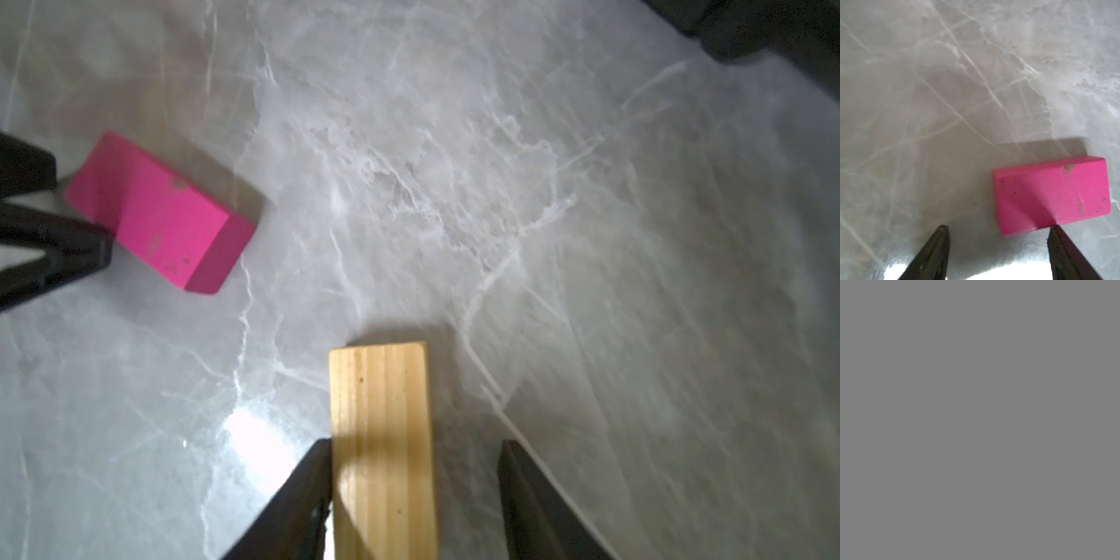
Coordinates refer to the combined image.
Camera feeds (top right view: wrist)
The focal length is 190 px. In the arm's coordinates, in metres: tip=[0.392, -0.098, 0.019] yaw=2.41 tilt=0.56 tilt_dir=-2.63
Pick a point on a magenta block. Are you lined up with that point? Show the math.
Magenta block: at (1051, 194)
Spot straight below the gripper: (996, 230)
Error right in the picture ≈ 0.025 m
Error up in the picture ≈ 0.021 m
Picture right, in the arm's axes = (cos(yaw), sin(yaw)) = (cos(2.41), sin(2.41)) = (-0.744, 0.668)
Picture up, in the arm's axes = (-sin(yaw), cos(yaw)) = (-0.668, -0.744)
Move = error right × picture right + error up × picture up = 0.025 × (-0.744, 0.668) + 0.021 × (-0.668, -0.744) = (-0.033, 0.001) m
Target = tip + move = (0.392, -0.098) + (-0.033, 0.001) = (0.359, -0.097) m
Distance to move = √((-0.033)² + 0.001²) = 0.033 m
Lined up (within 0.02 m)? 0.033 ≥ 0.02, so no
